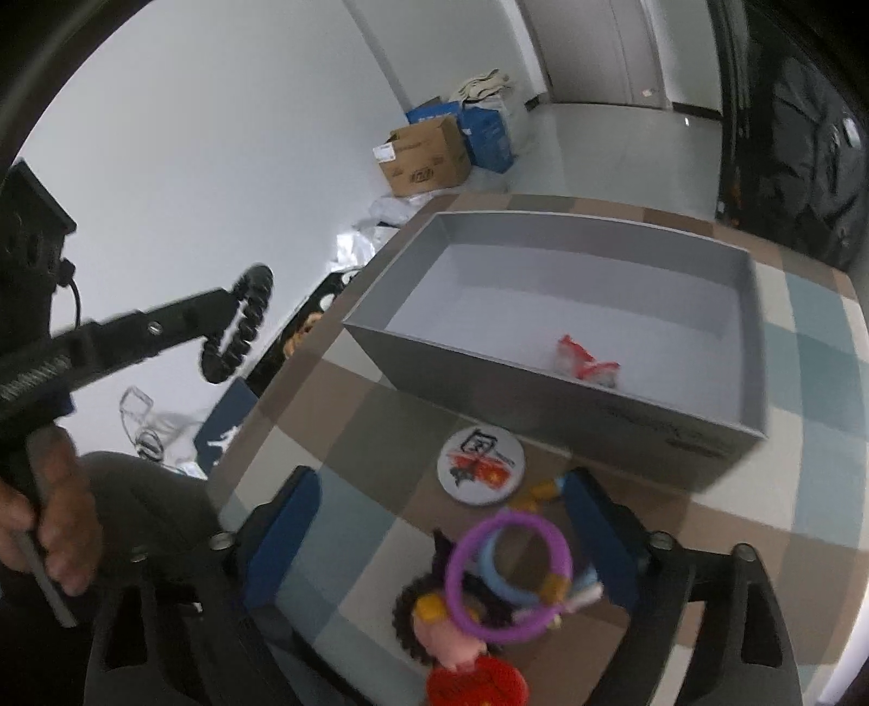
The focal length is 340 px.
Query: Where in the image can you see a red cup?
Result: I don't see any red cup in this image.
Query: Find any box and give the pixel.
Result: (625, 424)
